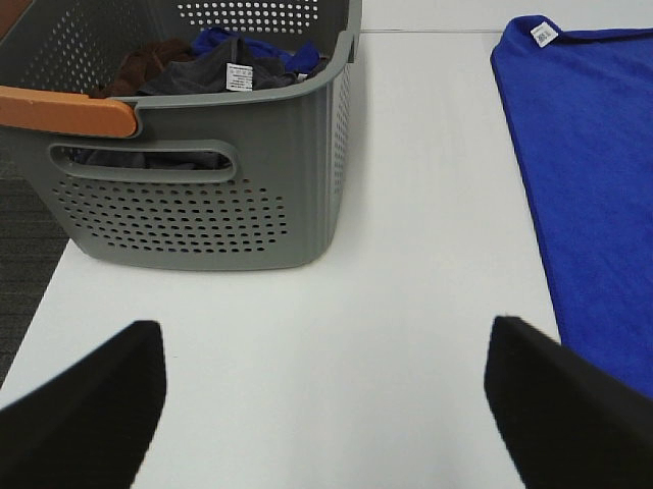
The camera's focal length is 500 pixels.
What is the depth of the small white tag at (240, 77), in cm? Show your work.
Physical size ≈ 2.5 cm
Edge pixels: (227, 77), (252, 77)
Apparent size = 252 - 227 = 25 px
Depth = focal length × physical size / apparent size = 500 × 2.5 / 25 = 50.0 cm
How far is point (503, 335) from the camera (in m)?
0.111
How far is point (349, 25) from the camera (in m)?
0.336
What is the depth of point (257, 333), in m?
0.398
